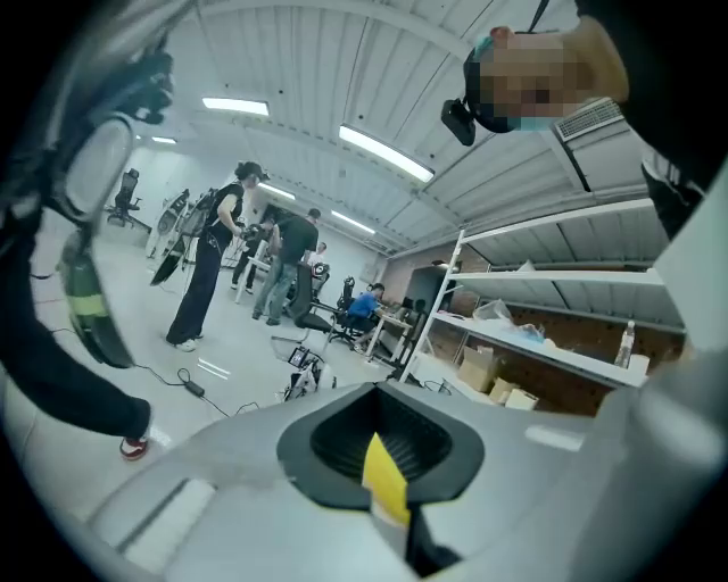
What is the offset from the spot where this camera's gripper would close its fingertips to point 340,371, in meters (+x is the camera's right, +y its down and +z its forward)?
(-0.319, 0.799, 1.698)

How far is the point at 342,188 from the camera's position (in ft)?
10.64

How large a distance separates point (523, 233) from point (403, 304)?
202.7 cm

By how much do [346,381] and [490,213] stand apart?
306.0 centimetres

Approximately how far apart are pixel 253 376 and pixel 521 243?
2395 mm

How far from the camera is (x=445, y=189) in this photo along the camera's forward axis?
2.18 meters

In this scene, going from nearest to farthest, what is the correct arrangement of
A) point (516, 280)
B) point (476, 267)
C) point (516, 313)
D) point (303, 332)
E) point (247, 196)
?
point (516, 280) < point (516, 313) < point (476, 267) < point (303, 332) < point (247, 196)

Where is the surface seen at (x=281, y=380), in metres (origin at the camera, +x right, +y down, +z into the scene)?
(-0.691, 0.679, 1.196)

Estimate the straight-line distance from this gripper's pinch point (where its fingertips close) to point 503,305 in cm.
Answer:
138.0

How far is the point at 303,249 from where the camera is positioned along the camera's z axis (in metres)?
2.12

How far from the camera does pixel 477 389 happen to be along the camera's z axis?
36.60 inches

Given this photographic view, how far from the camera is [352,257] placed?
4.72m

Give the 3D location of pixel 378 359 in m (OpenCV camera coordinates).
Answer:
(0.150, 1.017, 2.584)

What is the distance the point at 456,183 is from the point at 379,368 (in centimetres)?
281.3

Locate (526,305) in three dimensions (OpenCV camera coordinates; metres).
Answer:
(1.436, 0.094, 1.242)

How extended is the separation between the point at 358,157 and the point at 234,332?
9.175 ft

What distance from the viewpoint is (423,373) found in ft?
7.12

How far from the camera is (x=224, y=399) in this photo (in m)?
0.73

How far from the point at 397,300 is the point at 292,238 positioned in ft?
8.61

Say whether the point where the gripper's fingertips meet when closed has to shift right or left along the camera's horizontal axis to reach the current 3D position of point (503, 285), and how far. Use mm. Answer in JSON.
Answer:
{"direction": "right", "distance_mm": 1054}

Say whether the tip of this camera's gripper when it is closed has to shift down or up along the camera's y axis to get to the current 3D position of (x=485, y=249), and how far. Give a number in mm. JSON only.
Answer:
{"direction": "up", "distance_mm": 522}

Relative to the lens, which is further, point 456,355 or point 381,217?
point 381,217

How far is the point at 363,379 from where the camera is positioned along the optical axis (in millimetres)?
1839

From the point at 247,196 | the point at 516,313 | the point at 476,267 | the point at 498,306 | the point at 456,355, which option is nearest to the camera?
the point at 498,306

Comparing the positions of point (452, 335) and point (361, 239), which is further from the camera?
point (361, 239)

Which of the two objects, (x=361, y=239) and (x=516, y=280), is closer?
(x=516, y=280)

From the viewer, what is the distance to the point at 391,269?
4.82 meters
